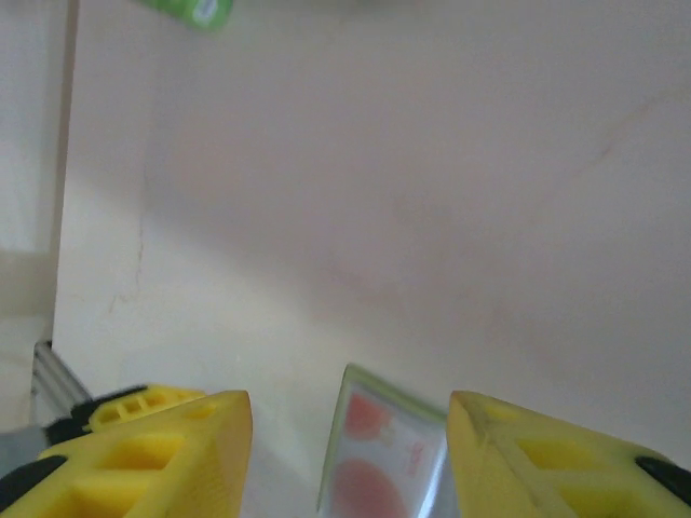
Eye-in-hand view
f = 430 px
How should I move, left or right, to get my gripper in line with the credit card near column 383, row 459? right
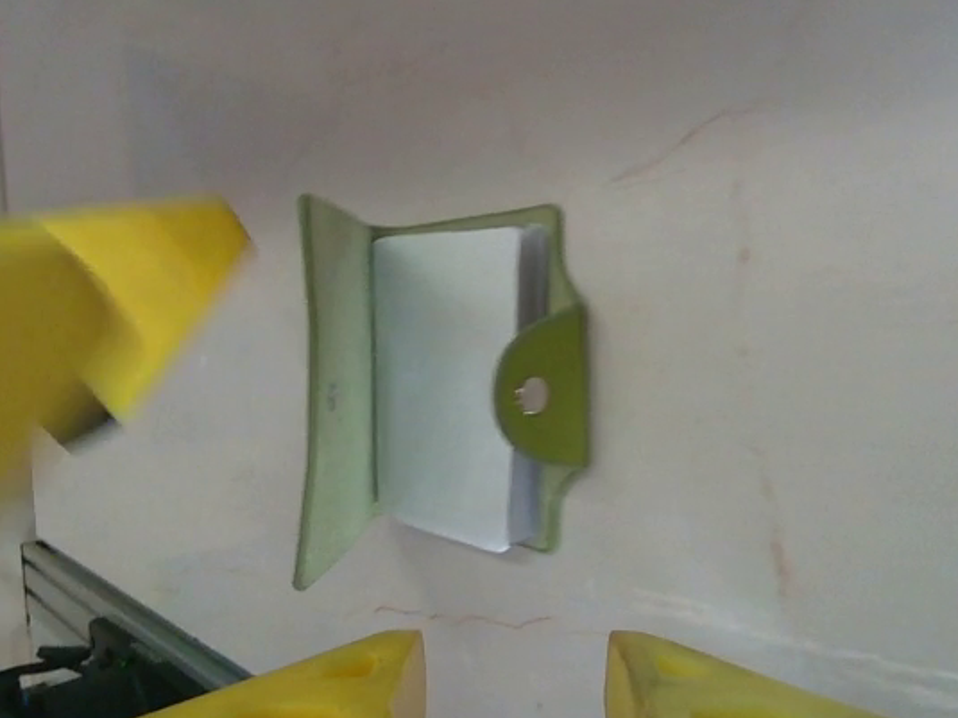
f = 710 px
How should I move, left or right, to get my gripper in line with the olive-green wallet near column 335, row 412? left
